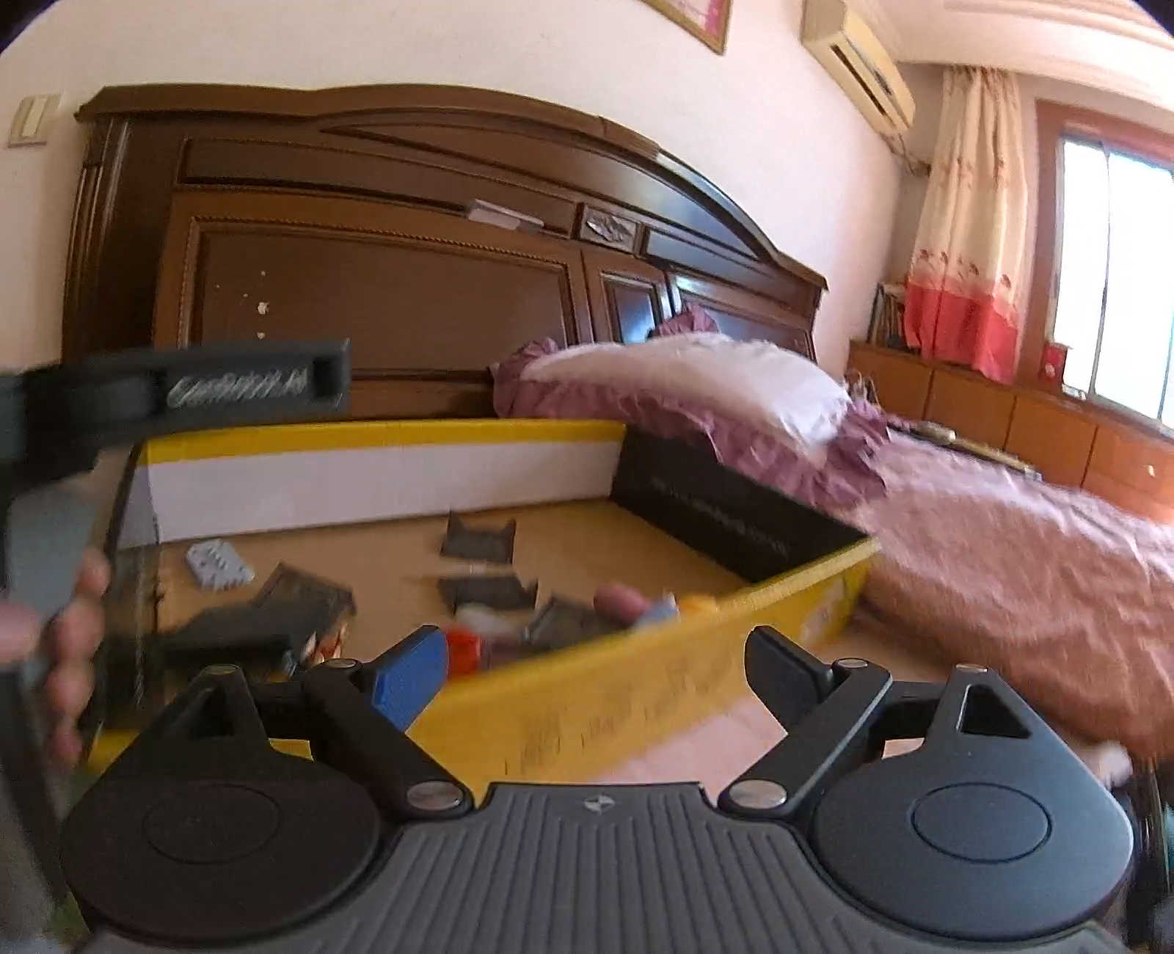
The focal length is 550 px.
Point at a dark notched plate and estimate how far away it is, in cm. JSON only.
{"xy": [476, 539], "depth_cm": 47.4}
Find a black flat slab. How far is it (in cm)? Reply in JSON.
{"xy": [242, 630], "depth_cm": 22.9}
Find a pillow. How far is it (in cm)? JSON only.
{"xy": [697, 380], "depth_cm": 62.3}
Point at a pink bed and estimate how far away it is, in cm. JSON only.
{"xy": [1026, 558], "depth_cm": 41.5}
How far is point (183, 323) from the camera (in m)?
0.559
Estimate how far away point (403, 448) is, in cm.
47.4
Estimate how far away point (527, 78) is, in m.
0.894
